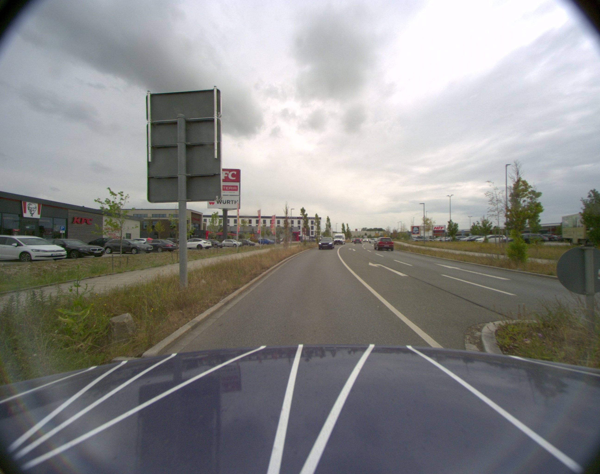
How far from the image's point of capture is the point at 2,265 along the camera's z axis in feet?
39.9

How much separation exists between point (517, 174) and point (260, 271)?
45.6ft

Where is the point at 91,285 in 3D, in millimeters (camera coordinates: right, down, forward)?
(-7093, 1551, 7113)

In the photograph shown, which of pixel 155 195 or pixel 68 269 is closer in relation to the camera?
pixel 155 195

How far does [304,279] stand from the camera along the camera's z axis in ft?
27.8

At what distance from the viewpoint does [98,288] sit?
21.9 feet

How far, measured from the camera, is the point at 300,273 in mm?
9925

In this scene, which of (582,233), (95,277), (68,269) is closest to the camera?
(95,277)

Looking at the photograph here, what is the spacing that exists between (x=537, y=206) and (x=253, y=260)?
50.3 feet

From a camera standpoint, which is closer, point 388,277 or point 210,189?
point 210,189

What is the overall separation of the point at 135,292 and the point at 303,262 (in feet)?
32.9

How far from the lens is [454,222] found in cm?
4386

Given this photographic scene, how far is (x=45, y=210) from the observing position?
28.1 metres

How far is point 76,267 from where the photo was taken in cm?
1363

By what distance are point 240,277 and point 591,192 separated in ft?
96.2

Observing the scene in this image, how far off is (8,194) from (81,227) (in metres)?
9.04

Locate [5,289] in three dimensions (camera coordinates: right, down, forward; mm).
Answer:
(-9004, 1524, 6423)

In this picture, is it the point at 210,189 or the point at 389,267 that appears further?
the point at 389,267

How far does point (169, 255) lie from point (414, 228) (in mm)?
56644

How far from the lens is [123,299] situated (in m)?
5.19

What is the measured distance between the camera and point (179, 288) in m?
6.33

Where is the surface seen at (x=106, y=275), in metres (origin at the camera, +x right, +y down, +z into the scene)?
(-8.07, 1.49, 8.74)

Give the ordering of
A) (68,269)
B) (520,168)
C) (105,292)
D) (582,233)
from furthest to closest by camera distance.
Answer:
1. (582,233)
2. (68,269)
3. (520,168)
4. (105,292)
